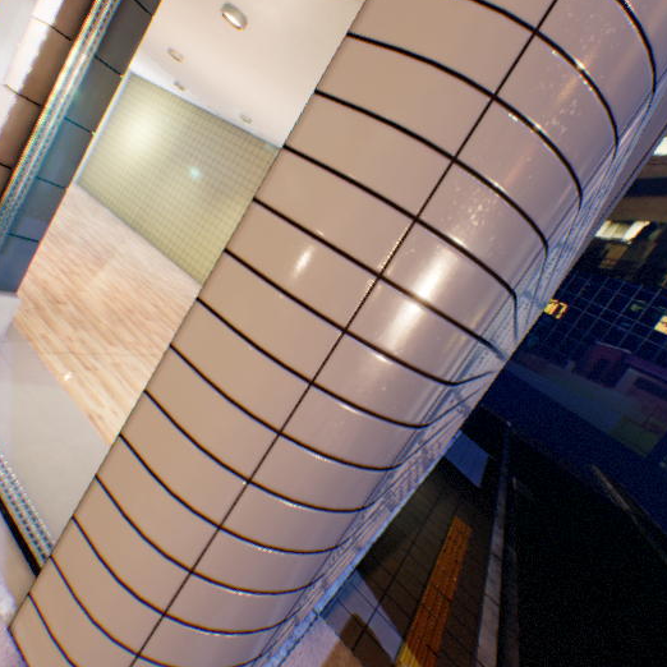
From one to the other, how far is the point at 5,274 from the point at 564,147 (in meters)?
4.46

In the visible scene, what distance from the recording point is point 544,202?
183 cm

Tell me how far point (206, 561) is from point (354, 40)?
2505 millimetres

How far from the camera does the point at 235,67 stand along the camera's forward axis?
5913 millimetres

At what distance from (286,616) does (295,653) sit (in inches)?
49.3

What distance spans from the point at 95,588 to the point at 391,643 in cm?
305

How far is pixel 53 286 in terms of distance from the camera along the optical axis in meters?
6.31

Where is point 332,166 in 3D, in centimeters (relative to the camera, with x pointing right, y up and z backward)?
(-1, 73, -174)

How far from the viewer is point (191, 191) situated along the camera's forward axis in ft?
39.4

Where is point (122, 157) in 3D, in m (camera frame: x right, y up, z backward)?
(-7.29, 6.06, -13.37)

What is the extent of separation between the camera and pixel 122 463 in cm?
210

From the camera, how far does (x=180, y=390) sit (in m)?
1.98

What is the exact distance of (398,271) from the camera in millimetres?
1743

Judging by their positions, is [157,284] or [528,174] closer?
[528,174]

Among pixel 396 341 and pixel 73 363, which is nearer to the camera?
pixel 396 341

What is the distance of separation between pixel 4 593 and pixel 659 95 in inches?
183

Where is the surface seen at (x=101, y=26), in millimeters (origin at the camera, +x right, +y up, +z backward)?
(-1860, 2464, -3044)

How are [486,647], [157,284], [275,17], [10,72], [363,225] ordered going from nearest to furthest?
[363,225] → [10,72] → [275,17] → [486,647] → [157,284]

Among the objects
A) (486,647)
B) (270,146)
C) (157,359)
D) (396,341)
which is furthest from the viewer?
(270,146)

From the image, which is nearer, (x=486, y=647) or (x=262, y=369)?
(x=262, y=369)

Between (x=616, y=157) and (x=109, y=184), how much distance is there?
601 inches

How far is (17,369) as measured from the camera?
4.21 metres

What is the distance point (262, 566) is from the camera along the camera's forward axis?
6.84 ft
